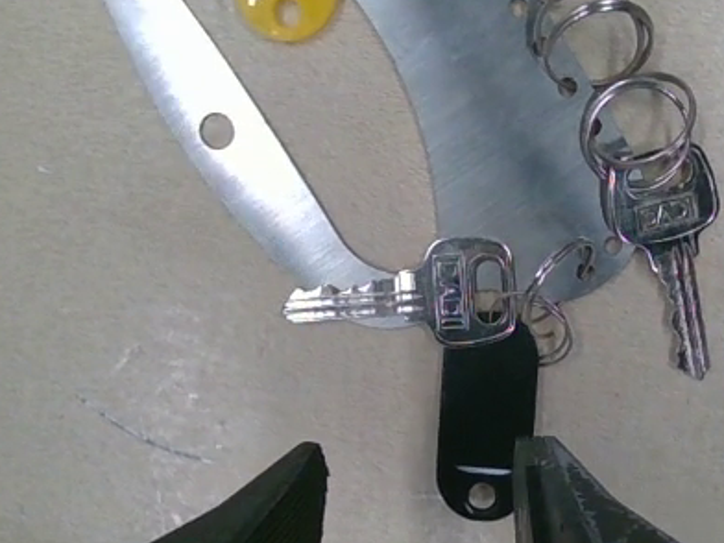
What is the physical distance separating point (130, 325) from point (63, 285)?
0.018 metres

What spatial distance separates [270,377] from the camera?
0.190m

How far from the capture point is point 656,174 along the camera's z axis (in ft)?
0.562

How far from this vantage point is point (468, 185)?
0.179 meters

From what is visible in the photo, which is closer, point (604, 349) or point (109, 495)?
point (604, 349)

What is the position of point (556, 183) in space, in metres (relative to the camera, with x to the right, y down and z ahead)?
(0.044, -0.020, 0.175)

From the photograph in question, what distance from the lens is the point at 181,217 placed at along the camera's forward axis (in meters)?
0.190

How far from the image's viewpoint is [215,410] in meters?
0.193

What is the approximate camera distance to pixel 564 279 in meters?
0.177

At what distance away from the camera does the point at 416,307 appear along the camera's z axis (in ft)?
0.599

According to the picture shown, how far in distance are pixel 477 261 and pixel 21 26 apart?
4.49 inches

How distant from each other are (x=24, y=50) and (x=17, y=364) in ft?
0.237

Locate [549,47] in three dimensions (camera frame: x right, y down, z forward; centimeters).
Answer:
(4.1, -4.9, 17.3)

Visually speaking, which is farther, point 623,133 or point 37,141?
point 37,141

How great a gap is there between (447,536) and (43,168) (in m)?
0.127

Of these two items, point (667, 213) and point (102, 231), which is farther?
point (102, 231)

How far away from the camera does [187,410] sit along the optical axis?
0.194m

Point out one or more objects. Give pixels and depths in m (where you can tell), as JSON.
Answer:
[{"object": "grey metal oval keyring", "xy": [444, 78]}, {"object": "black plastic tag", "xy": [484, 416], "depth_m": 0.181}]
